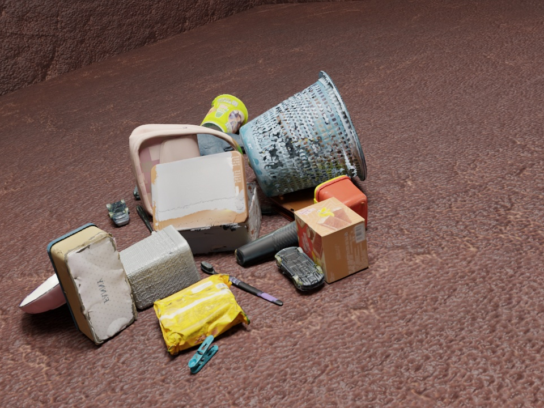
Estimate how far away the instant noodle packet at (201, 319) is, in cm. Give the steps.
Opposite edges: (160, 328), (235, 297)
Actual size: about 12.2 cm
Size in pixels = sqrt((235 - 160)^2 + (328 - 297)^2) = 81 px
Focal length: about 520 px
Depth = focal length * actual size / size in pixels = 520 * 12.2 / 81 = 78.3 cm
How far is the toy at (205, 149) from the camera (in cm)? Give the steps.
Opposite edges: (133, 190), (242, 141)
Actual size: about 29.8 cm
Size in pixels = sqrt((242 - 133)^2 + (190 - 141)^2) = 120 px
Depth = focal length * actual size / size in pixels = 520 * 29.8 / 120 = 129.1 cm
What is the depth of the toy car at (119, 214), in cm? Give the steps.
Opposite edges: (115, 202), (123, 225)
Actual size: about 5.5 cm
Size in pixels = sqrt((123 - 115)^2 + (225 - 202)^2) = 24 px
Depth = focal length * actual size / size in pixels = 520 * 5.5 / 24 = 119.2 cm
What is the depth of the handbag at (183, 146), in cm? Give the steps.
Opposite edges: (144, 207), (234, 139)
Actual size: about 23.9 cm
Size in pixels = sqrt((234 - 144)^2 + (207 - 139)^2) = 113 px
Depth = focal length * actual size / size in pixels = 520 * 23.9 / 113 = 110.0 cm
